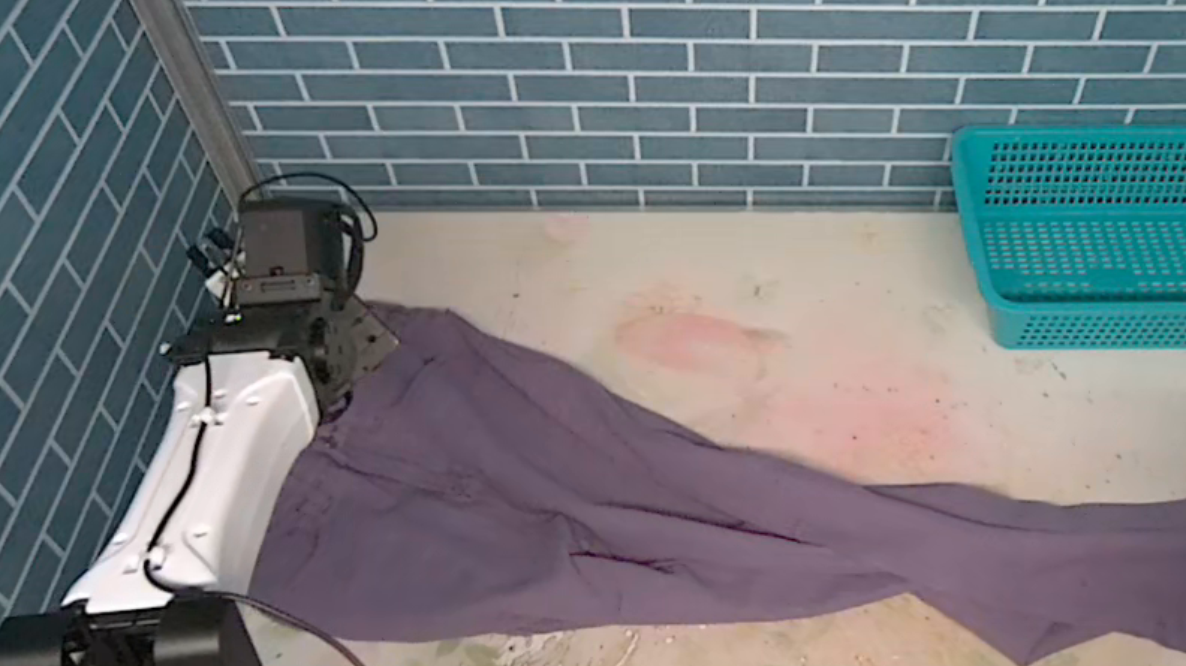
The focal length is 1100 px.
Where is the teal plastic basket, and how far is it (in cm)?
(1110, 235), 121.7 cm
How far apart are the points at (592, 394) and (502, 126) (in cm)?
32.4
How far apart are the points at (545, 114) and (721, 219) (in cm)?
22.3
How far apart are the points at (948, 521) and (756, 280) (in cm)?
34.8
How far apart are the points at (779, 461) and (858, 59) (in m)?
0.42
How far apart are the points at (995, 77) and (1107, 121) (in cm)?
15.1
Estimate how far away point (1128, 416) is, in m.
1.10
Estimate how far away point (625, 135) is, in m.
1.19
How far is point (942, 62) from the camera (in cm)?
111.3
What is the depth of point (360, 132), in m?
1.20
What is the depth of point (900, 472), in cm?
102.7
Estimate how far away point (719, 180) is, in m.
1.24
